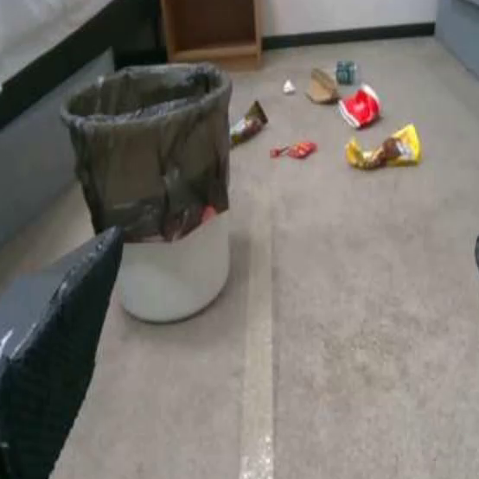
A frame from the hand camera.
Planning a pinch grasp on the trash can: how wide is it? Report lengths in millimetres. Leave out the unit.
201
